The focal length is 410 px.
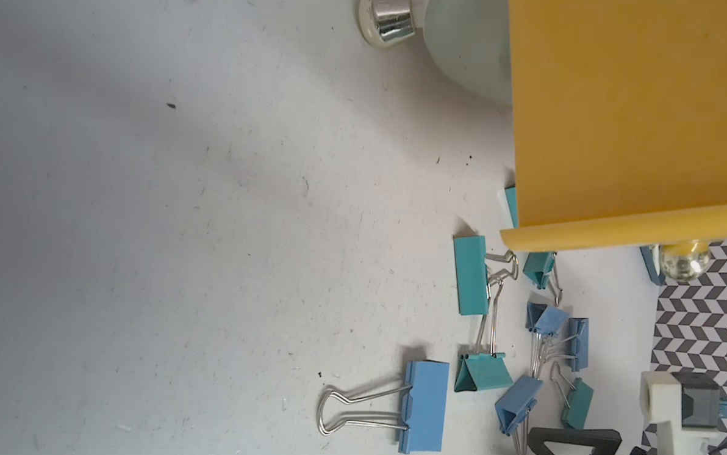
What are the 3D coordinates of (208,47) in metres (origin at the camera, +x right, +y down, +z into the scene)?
(-0.058, -0.064, 0.185)

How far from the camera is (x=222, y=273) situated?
180mm

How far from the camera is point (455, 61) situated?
0.735 feet

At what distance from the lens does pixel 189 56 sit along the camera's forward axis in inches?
7.09

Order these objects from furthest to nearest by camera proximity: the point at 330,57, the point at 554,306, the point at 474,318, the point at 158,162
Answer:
the point at 554,306 → the point at 474,318 → the point at 330,57 → the point at 158,162

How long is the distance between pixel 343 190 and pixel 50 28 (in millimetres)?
115

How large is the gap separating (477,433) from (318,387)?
15.7 centimetres

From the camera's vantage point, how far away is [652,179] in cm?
11.1

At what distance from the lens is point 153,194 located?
0.167 m

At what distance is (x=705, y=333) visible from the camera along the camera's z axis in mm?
655

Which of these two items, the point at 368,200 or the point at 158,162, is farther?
the point at 368,200

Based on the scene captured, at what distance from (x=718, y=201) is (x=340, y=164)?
164 mm

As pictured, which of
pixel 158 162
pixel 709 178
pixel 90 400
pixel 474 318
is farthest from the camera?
pixel 474 318

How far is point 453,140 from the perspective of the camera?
288mm

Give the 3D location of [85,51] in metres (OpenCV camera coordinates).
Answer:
(-0.087, -0.050, 0.159)

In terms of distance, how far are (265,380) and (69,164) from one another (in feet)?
0.333

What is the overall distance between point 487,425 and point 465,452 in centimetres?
3.3

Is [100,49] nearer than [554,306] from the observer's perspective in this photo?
Yes

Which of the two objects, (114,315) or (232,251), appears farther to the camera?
(232,251)

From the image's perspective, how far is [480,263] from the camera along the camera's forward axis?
10.86 inches

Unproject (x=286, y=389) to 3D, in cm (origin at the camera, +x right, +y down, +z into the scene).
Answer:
(-3.5, 7.2, 19.3)

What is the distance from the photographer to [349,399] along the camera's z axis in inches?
8.28

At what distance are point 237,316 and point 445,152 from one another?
0.170m
